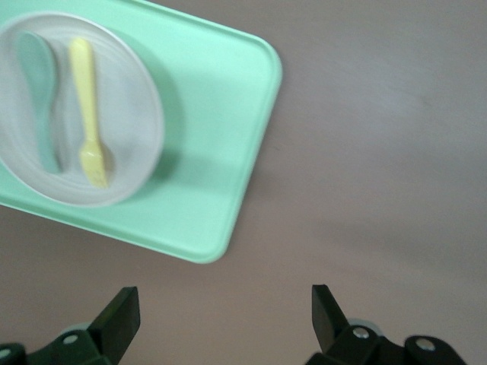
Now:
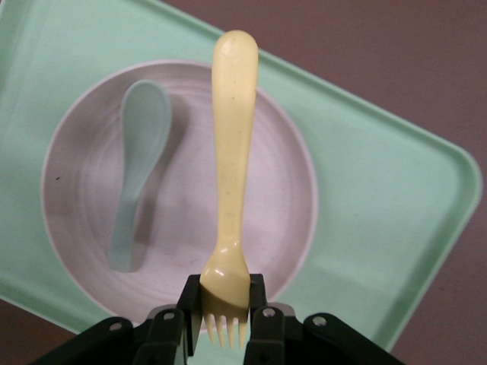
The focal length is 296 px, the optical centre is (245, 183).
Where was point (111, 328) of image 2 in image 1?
on the gripper
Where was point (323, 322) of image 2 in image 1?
on the gripper
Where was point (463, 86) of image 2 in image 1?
out of view
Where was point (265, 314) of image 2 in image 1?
on the gripper
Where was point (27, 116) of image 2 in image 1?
out of view
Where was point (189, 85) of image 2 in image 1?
[59, 31]
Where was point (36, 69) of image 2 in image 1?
out of view
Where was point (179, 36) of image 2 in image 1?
out of view
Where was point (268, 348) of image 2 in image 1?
on the gripper
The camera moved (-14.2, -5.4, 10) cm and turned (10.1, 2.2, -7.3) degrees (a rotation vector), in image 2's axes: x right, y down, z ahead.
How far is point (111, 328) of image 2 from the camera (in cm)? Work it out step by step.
Same point in image 1: it moves with the camera, so can't triangulate
Estimated depth ≈ 10.7 cm
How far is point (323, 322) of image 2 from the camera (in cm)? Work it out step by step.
Same point in image 1: it moves with the camera, so can't triangulate
Estimated depth ≈ 10.8 cm
